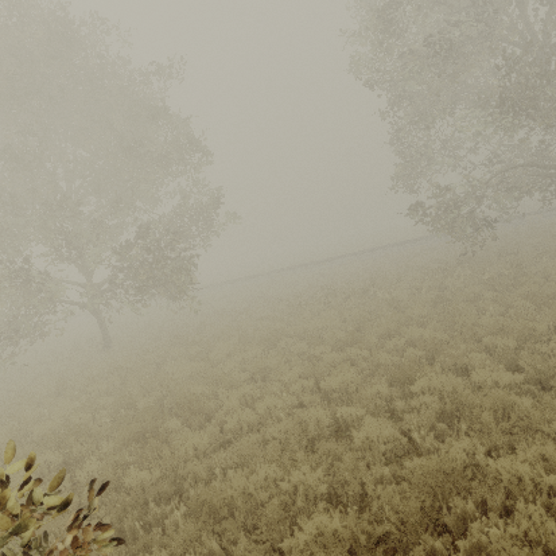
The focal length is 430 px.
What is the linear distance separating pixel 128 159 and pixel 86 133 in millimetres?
2457

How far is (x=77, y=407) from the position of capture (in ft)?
38.1

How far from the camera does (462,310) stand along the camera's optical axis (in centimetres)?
1262

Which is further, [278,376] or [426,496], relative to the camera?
[278,376]

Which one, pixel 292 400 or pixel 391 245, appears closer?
pixel 292 400

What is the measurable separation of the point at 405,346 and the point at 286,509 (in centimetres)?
657

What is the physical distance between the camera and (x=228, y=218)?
22.0 m

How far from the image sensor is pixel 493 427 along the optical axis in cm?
643

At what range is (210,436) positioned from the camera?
836 centimetres

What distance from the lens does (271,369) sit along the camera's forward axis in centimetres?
1233

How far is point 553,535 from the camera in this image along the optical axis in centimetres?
481

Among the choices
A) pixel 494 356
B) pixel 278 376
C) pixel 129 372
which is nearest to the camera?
pixel 494 356

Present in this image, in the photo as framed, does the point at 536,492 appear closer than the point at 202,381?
Yes

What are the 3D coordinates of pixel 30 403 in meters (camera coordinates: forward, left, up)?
(13.50, 8.04, -4.01)

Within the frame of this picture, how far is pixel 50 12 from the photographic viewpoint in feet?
57.9

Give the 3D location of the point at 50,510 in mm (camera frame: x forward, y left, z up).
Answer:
(3296, 1762, -1779)

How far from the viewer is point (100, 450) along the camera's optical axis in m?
8.83

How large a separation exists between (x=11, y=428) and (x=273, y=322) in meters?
9.60

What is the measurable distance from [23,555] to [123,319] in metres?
29.4

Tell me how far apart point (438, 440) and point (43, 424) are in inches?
355

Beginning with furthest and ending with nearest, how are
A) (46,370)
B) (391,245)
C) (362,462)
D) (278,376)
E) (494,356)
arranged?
(391,245) → (46,370) → (278,376) → (494,356) → (362,462)

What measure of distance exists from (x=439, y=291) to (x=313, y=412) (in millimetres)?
11283

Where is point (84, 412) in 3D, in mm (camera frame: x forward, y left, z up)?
(11635, 5356, -3658)
